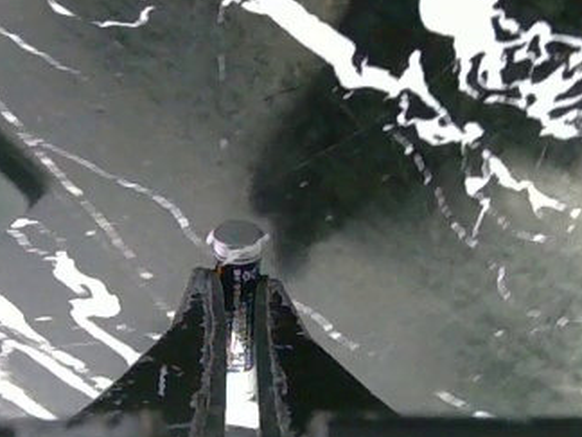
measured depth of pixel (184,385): 9 centimeters.
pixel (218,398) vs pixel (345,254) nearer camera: Pixel (218,398).
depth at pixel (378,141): 13 centimeters.
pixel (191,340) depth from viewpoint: 11 centimeters.
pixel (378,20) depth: 12 centimeters.
